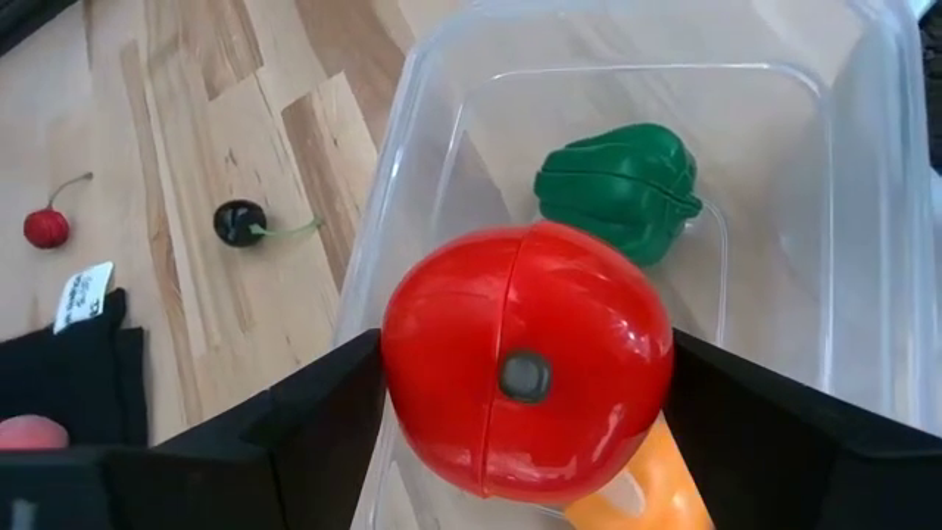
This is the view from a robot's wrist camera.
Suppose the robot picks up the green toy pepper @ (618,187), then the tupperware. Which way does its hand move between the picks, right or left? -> left
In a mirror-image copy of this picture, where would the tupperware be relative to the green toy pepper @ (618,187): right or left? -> right
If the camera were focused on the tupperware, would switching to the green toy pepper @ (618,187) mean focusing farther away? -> no
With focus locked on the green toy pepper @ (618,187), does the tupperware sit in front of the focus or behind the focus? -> behind the focus
